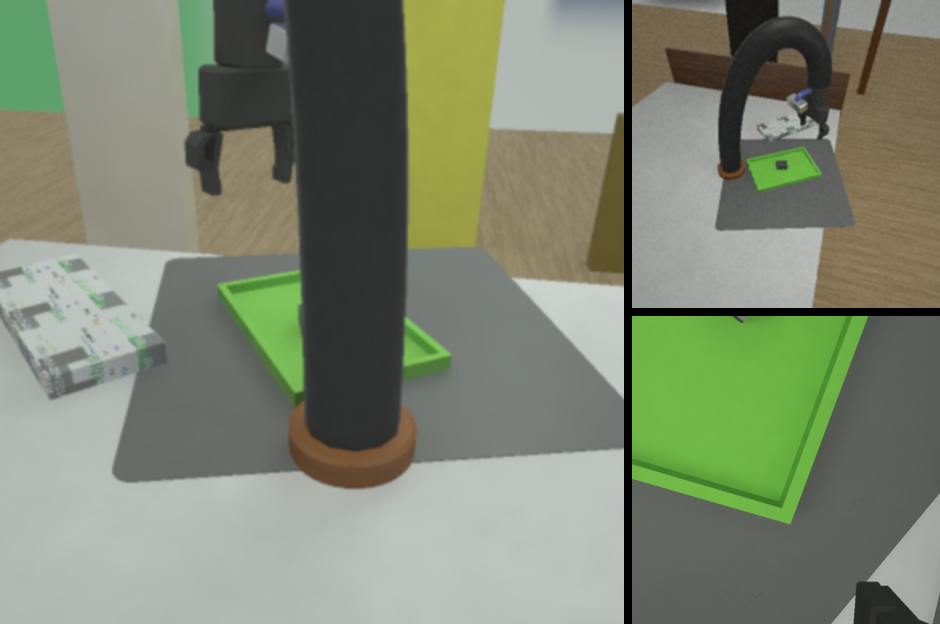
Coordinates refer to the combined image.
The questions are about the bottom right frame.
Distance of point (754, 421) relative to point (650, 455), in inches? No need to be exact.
2 in or so.
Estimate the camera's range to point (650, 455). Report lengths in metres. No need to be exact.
Maybe 0.23 m.
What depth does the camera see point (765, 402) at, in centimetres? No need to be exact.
23 cm from the camera.
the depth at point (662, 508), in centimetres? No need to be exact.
It's 24 cm away.
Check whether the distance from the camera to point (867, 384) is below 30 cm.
Yes.
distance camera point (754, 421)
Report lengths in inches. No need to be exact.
Depth: 9 in.
